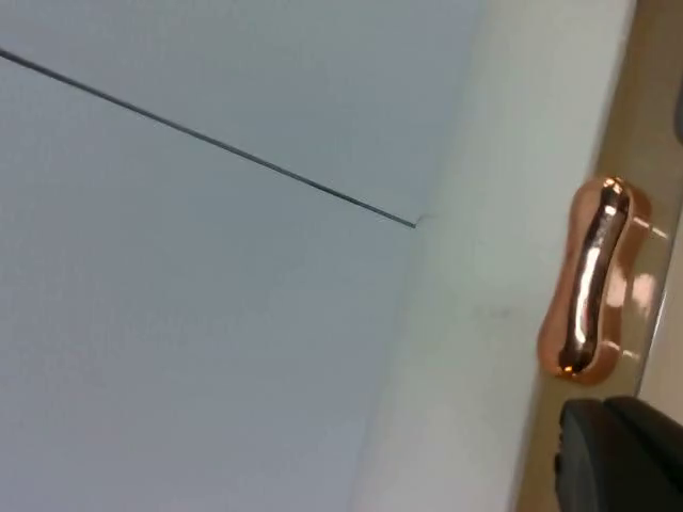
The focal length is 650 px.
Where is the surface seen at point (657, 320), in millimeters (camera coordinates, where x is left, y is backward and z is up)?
(-174, -367, -30)

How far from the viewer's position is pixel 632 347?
0.359 meters

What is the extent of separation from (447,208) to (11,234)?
0.281 m

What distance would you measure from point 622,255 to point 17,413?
318 mm

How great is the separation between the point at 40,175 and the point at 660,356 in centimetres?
33.4

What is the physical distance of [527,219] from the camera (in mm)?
473

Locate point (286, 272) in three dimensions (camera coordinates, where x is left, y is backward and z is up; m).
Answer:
(0.036, -0.399, -0.003)

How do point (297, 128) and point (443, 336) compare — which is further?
point (443, 336)

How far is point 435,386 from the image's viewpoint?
1.616ft

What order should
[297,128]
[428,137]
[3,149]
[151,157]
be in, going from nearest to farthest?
1. [3,149]
2. [151,157]
3. [297,128]
4. [428,137]

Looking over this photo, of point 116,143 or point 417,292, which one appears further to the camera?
point 417,292

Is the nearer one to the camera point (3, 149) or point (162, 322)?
point (3, 149)

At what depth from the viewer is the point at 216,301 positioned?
0.374m

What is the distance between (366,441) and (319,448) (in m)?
0.041

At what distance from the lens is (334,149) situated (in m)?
0.403

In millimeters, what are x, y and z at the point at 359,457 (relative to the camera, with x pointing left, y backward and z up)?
(-9, -463, -134)

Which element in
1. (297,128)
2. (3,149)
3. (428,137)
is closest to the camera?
(3,149)

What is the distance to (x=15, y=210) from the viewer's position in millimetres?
304

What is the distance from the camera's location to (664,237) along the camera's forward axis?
0.365 meters

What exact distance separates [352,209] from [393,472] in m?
0.203

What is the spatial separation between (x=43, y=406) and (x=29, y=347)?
0.032 metres

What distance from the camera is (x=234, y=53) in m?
0.352

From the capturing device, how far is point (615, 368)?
13.93 inches
